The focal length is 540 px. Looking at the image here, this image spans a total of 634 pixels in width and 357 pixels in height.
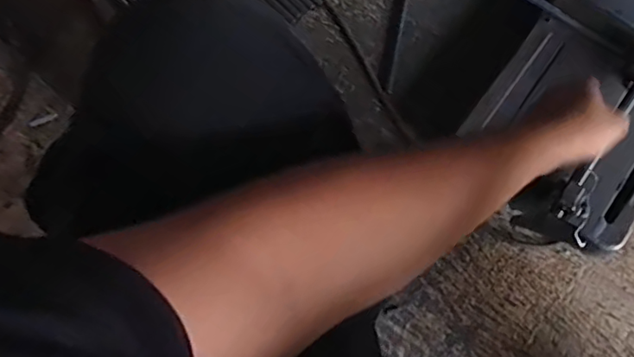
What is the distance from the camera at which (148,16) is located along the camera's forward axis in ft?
1.247

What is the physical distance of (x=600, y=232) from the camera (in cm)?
62.0

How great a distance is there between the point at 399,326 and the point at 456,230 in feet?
1.310

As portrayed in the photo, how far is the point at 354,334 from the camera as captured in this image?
0.486 m

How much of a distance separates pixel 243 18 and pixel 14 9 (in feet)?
2.242

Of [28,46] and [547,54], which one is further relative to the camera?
[28,46]

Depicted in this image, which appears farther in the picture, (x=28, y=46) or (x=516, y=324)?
(x=28, y=46)

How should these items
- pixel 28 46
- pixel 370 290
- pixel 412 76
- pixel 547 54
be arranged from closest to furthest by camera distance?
pixel 370 290 < pixel 547 54 < pixel 412 76 < pixel 28 46

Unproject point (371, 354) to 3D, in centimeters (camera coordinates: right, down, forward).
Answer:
(5.0, 14.4, 46.9)

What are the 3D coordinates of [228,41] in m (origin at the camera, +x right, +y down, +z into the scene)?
(-0.055, -0.092, 0.372)

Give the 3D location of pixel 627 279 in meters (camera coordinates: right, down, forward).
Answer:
(0.412, 0.138, 0.666)

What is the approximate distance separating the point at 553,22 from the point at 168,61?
0.533 meters

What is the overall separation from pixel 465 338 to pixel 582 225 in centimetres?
21.4

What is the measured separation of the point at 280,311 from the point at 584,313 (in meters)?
0.551

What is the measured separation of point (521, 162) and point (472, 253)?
1.229ft

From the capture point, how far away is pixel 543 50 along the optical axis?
0.674 m

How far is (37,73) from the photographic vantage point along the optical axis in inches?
35.21

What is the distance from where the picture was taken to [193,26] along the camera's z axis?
0.373 metres

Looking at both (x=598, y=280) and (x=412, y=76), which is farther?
(x=412, y=76)

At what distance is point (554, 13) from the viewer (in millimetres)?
675

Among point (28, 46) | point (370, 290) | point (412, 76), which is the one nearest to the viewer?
point (370, 290)

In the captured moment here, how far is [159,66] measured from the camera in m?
0.369

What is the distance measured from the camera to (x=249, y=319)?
0.268m
